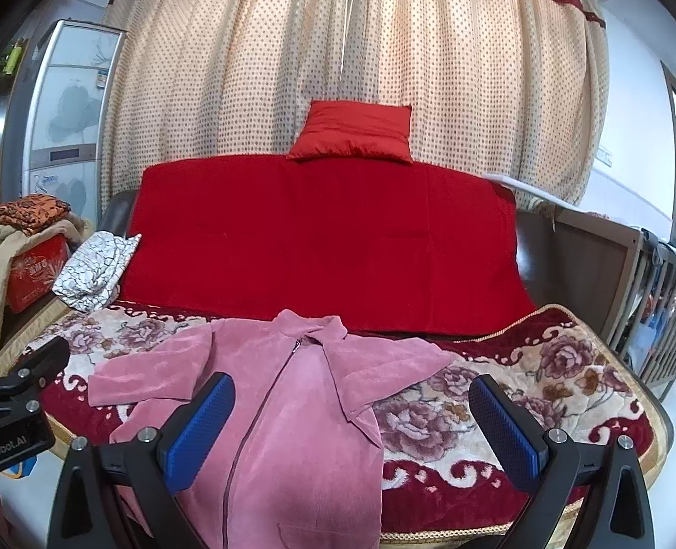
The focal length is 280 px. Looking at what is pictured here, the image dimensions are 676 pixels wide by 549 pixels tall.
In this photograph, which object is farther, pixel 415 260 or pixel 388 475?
pixel 415 260

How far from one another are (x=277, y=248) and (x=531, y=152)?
109.9cm

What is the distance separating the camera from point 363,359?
48.5cm

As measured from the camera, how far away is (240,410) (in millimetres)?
380

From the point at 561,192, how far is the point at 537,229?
42.0 cm

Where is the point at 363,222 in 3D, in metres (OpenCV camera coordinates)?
(0.072, -0.149, 0.791)

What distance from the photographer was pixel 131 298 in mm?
741

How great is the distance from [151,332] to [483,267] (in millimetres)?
912

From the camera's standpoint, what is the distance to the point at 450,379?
50.2 centimetres

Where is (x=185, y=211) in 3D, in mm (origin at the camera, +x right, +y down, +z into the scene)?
(-512, -218, 833)

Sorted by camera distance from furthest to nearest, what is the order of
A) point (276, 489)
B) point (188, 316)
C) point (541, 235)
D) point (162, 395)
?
point (541, 235), point (188, 316), point (162, 395), point (276, 489)

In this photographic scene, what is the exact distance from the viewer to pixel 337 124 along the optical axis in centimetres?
90.5

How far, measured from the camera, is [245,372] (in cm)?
47.9

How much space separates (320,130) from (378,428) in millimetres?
910

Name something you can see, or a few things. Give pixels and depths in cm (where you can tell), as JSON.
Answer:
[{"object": "pink zip-front jacket", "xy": [290, 408], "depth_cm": 38.5}, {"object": "red cover", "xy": [326, 243], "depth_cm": 78.5}, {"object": "wooden railing", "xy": [666, 298]}, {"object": "red cushion", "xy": [352, 129], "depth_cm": 88.4}, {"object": "floral blanket", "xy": [551, 381], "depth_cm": 44.4}]

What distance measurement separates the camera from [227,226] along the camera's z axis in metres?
0.81

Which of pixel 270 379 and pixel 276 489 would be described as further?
pixel 270 379

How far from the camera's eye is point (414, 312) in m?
0.70
